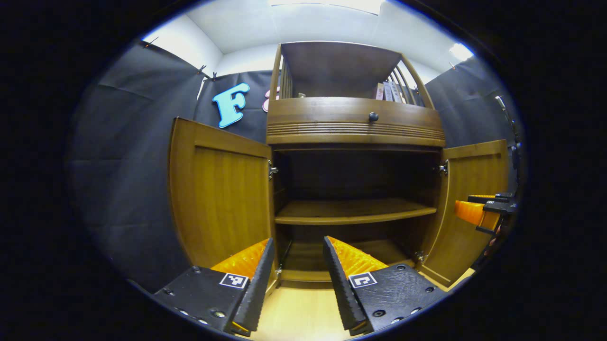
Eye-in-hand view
Quick one: the shoe cabinet at pixel [355, 127] nearer the lens than the surface at [388, 249]? Answer: yes
Say how far the surface at [341, 112] is from the shoe cabinet at pixel [355, 127]. In centimeters, please. Answer: 5.9
Given the surface at [406, 133] and the surface at [378, 72], return the one farther from the camera. Answer: surface at [378, 72]
Checking: how far is the surface at [406, 133] from the surface at [270, 142]? In centimeters, please. Answer: 36.1
What is the distance between the camera and the surface at [283, 112]? In centimeters, please. Answer: 36.1
Compute the depth of the surface at [203, 246] in camera coordinates. In centimeters, please. Answer: 15.2
